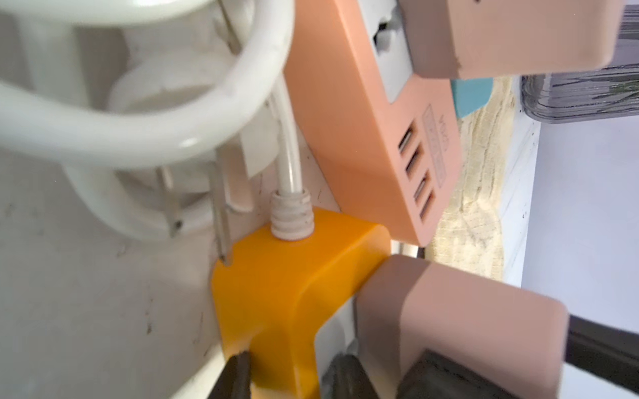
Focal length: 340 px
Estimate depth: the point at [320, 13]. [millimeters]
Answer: About 78 mm
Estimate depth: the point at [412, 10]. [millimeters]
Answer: About 91 mm
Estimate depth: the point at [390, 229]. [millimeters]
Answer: About 134 mm
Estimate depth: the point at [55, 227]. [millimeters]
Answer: About 66 mm
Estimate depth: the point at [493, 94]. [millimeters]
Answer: About 222 mm
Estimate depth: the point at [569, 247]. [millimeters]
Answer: About 508 mm
